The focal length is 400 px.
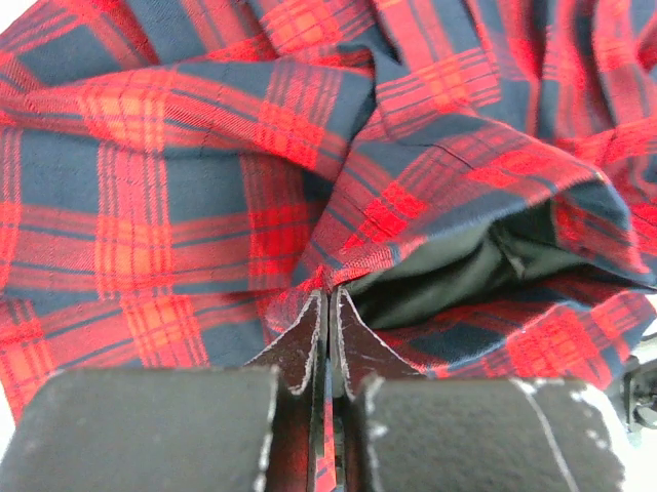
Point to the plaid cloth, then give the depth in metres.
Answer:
[205, 185], 0.212 metres

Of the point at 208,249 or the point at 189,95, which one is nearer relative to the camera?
the point at 189,95

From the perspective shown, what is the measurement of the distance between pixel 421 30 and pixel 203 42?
5.33 inches

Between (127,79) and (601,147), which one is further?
(601,147)

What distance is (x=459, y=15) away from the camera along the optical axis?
0.259m

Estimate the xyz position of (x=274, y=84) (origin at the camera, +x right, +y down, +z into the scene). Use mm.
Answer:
(-31, -85, 209)

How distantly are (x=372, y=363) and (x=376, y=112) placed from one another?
0.183 meters

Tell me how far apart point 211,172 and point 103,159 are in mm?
52

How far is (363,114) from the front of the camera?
0.232m

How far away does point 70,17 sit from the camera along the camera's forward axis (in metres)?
0.213

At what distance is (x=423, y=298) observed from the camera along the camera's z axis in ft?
0.747

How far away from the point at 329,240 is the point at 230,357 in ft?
0.401

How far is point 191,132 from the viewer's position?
0.195 m

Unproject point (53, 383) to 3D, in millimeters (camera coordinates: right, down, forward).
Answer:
(-24, 12, 34)

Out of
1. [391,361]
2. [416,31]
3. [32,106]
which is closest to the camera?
[391,361]

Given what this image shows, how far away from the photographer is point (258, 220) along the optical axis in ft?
0.762

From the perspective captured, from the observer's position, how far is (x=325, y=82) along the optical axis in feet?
0.717

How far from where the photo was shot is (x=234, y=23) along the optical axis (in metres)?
0.241
